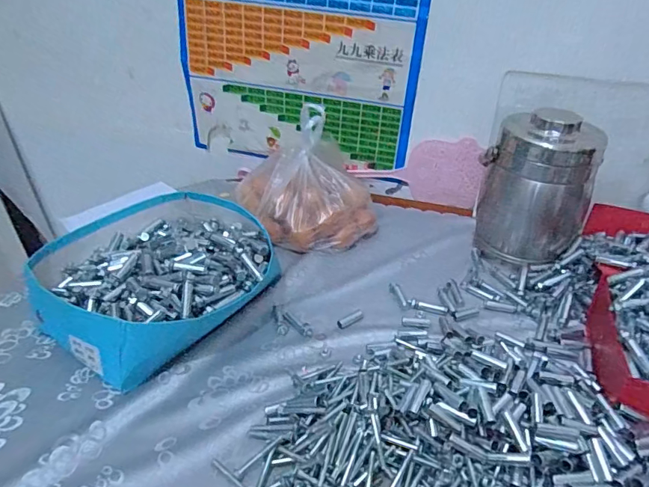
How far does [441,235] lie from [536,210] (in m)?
0.166

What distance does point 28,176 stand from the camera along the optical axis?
4.081 ft

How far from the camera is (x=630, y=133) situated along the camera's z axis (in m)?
0.777

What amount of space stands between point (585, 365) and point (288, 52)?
2.299 feet

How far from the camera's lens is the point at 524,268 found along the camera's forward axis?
694 mm

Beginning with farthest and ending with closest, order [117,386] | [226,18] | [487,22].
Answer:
[226,18] → [487,22] → [117,386]

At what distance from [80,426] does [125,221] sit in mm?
316

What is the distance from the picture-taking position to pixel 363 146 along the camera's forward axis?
2.996 feet

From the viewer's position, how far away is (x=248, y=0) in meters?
0.828

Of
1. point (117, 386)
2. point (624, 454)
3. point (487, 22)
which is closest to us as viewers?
point (624, 454)

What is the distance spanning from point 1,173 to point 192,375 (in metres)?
0.986

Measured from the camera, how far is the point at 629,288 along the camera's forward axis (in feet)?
1.809

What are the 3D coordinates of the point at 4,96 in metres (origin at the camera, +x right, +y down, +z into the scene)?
(-0.769, -0.354, 1.138)

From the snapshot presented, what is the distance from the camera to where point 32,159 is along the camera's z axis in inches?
48.40

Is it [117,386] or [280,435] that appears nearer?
[280,435]

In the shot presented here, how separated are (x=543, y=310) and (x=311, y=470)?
1.310ft

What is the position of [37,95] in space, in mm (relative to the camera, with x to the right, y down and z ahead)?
(-707, -366, 1165)

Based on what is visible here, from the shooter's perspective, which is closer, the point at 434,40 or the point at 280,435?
the point at 280,435

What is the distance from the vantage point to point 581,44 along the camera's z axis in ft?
2.406

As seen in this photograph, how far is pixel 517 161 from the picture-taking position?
669 millimetres

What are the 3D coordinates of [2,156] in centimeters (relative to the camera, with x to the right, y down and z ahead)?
(-80.7, -21.8, 118.7)

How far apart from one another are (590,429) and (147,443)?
1.475ft
